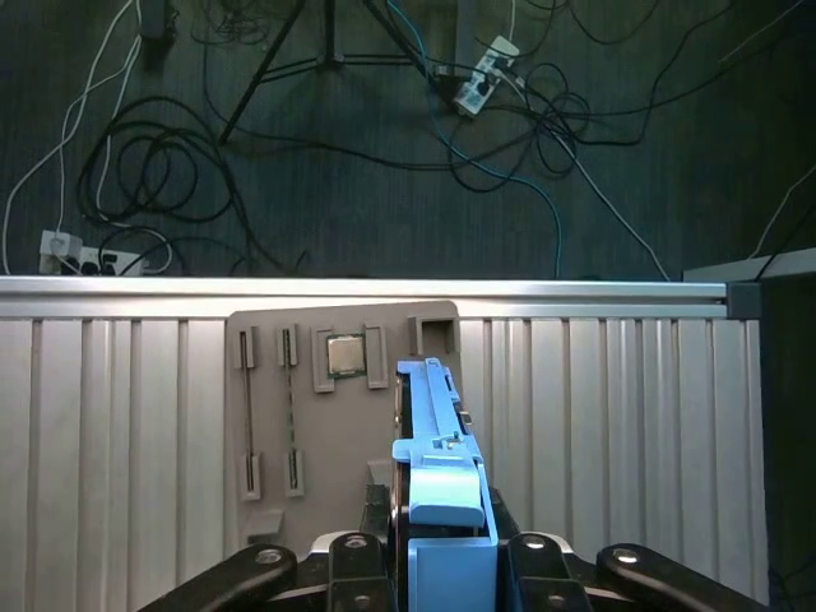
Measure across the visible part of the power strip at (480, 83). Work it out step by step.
True size ≈ 24.0 cm
Endpoints: (461, 112), (508, 42)
Size in the image = sqrt((508 - 461)^2 + (112 - 42)^2) = 84 px
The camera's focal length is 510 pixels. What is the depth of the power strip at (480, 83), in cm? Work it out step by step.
Depth = focal length * true size / size in the image = 510 * 24.0 / 84 = 145.7 cm
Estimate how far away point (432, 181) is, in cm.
136.9
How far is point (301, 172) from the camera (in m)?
1.311
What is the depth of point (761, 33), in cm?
154.5
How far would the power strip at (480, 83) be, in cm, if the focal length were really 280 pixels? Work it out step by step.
Depth = focal length * true size / size in the image = 280 * 24.0 / 84 = 80.0 cm
